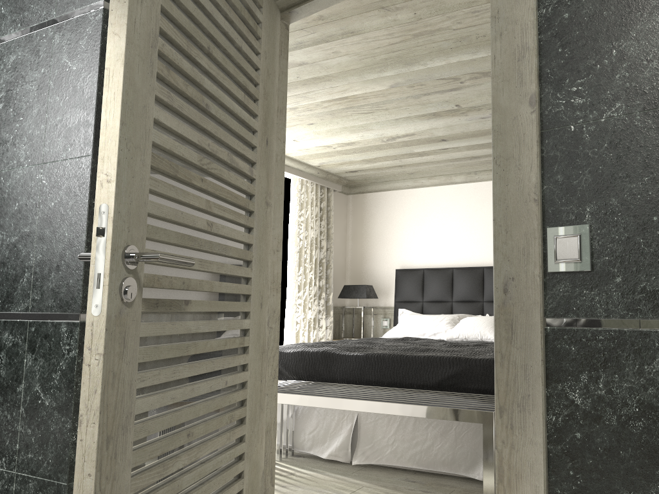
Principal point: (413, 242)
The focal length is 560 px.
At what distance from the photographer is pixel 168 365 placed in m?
1.64

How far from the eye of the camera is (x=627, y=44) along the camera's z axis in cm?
154

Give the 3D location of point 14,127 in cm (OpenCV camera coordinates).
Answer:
(-156, -45, 220)

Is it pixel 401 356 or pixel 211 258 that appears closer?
pixel 211 258

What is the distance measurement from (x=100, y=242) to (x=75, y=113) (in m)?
0.95

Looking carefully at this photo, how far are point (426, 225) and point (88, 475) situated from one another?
609cm

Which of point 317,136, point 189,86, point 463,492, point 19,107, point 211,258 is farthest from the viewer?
point 317,136

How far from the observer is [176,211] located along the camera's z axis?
1.64 metres

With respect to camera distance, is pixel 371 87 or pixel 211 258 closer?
pixel 211 258

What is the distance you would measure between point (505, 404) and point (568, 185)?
657 mm

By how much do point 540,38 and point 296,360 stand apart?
3348 mm

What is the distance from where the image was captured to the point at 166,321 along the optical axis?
5.33ft

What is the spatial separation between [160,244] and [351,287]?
559cm

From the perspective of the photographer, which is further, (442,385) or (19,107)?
(442,385)

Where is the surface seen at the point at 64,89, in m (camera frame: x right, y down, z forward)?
(-1.29, -0.57, 2.08)

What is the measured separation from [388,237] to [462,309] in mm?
1471

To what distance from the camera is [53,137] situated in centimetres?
208

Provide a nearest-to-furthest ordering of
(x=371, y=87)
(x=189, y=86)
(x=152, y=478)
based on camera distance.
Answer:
(x=152, y=478) < (x=189, y=86) < (x=371, y=87)

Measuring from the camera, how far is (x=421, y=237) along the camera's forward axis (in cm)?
728

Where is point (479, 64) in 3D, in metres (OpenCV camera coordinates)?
(0.45, -1.24, 3.89)

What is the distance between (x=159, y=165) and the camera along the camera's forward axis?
156 centimetres

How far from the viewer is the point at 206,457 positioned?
186 cm

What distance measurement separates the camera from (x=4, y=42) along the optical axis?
2302mm
